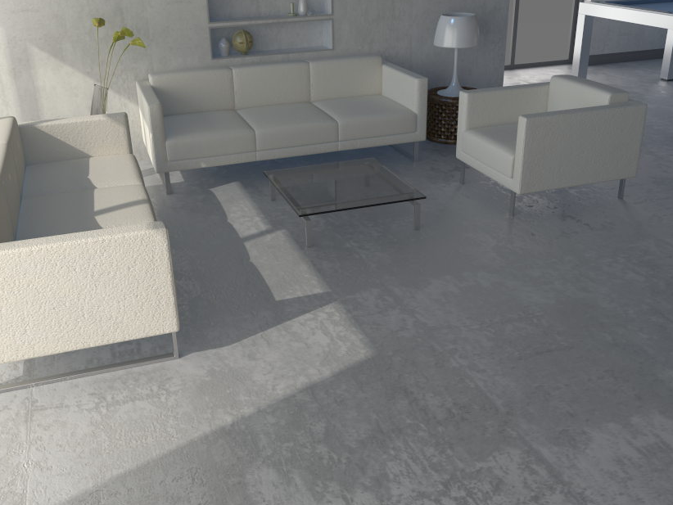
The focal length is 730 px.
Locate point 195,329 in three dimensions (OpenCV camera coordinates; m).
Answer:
(-0.61, 0.33, 3.12)

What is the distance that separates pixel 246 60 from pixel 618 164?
2.68 m

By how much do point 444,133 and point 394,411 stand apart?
3.50 meters

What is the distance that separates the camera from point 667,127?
19.2 ft

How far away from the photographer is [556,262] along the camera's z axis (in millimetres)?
3656

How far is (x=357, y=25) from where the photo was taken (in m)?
5.46

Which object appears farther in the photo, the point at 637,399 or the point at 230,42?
the point at 230,42

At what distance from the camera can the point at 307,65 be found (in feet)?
17.1

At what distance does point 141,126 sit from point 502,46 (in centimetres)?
297

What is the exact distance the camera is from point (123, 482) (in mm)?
2280

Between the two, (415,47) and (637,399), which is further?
(415,47)

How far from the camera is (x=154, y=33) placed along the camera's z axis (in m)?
5.00

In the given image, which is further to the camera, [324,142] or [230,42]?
[230,42]

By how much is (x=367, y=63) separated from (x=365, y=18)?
384 mm

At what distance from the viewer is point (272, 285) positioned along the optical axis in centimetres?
348

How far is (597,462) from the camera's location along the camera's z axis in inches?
92.2

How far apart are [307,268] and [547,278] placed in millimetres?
1164

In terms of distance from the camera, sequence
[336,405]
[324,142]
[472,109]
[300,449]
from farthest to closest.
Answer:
[324,142] > [472,109] > [336,405] > [300,449]

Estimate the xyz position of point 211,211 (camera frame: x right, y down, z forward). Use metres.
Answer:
(-0.75, -0.25, 4.37)

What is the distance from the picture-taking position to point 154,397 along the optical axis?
2681 mm

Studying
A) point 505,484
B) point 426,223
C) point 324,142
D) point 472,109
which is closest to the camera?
point 505,484

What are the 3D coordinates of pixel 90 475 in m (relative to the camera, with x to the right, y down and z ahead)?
(-0.78, 0.71, 2.31)

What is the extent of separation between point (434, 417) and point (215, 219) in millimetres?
2135
